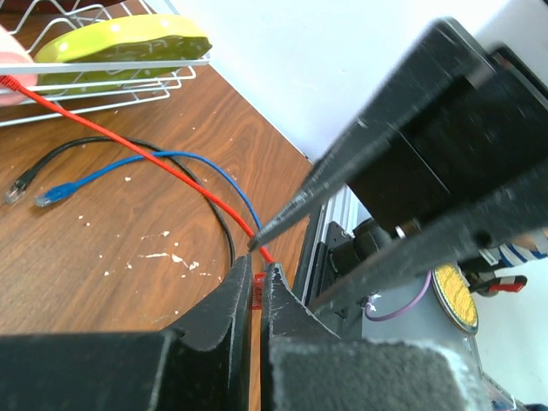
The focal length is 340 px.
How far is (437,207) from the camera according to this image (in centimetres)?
16.5

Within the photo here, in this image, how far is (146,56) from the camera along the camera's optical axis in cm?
35.2

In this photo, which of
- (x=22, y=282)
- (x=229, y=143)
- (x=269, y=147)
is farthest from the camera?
(x=269, y=147)

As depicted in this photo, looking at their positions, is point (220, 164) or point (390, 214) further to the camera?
point (220, 164)

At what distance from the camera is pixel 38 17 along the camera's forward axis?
0.446 m

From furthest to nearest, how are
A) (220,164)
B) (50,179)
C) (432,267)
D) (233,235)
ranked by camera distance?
(220,164) → (233,235) → (50,179) → (432,267)

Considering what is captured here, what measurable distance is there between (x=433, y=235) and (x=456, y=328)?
861 mm

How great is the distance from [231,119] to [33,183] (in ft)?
1.234

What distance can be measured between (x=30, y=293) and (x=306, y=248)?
1.360ft

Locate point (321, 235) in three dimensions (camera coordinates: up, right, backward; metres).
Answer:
(-0.058, 0.092, -0.661)

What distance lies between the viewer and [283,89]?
75.3 cm

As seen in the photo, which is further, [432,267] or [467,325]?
[467,325]

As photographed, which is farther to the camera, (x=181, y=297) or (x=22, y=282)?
(x=181, y=297)

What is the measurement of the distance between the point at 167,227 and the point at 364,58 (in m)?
0.513

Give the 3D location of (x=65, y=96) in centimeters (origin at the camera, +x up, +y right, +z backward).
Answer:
(11.8, -22.6, -36.8)

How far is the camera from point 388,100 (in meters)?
0.143

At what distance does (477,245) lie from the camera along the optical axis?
5.30 inches

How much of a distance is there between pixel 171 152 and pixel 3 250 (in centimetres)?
24.1

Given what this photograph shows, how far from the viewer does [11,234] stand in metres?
0.312

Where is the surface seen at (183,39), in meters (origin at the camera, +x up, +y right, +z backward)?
(0.168, -0.091, -0.343)

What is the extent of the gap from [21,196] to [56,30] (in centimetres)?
26.0

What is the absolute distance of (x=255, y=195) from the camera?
23.05 inches

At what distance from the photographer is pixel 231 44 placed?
0.723 m
